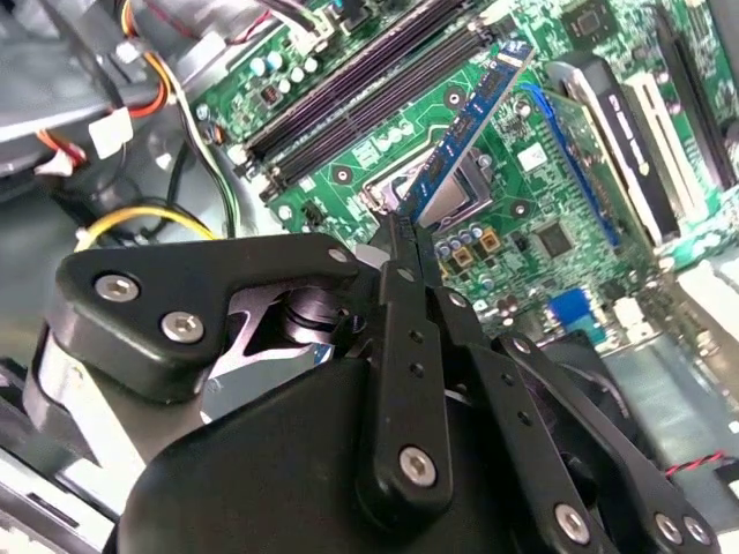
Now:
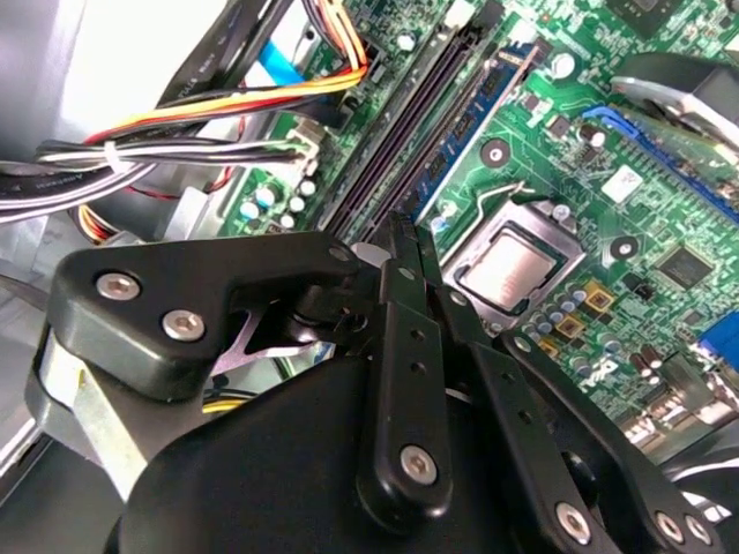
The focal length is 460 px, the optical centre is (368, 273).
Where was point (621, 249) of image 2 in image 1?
[517, 209]
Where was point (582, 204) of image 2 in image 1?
[501, 162]
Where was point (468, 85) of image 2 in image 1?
[452, 37]
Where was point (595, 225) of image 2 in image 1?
[505, 182]
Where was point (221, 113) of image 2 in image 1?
out of view
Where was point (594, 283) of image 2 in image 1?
[490, 229]
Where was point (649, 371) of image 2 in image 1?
[507, 313]
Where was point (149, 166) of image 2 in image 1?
out of view
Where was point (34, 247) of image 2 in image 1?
[79, 12]
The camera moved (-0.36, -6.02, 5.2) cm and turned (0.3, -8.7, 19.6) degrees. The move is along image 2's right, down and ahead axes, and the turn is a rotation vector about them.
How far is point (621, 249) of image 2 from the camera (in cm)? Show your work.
In image 1: (517, 209)
Lens distortion: small
Corrected for the turn = (517, 209) rotated by (-0.3, 8.7, -19.6) degrees = (565, 146)
Parallax in y = 146 - 249 = -103 px
Pixels from centre = 146 - 273 = -127 px
Depth = (focal length * move down - pixels from centre * move ahead) / parallax = (460 * (-6.02) - (-127) * 5.2) / (-103) = (-2769.2 - (-660.4)) / (-103) = -2108.8 / (-103) = 20.5 cm
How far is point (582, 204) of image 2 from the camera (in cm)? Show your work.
In image 1: (501, 162)
Lens distortion: small
Corrected for the turn = (501, 162) rotated by (-0.3, 8.7, -19.6) degrees = (531, 107)
Parallax in y = 107 - 204 = -97 px
Pixels from centre = 107 - 273 = -166 px
Depth = (focal length * move down - pixels from centre * move ahead) / parallax = (460 * (-6.02) - (-166) * 5.2) / (-97) = (-2769.2 - (-863.2)) / (-97) = -1906 / (-97) = 19.6 cm
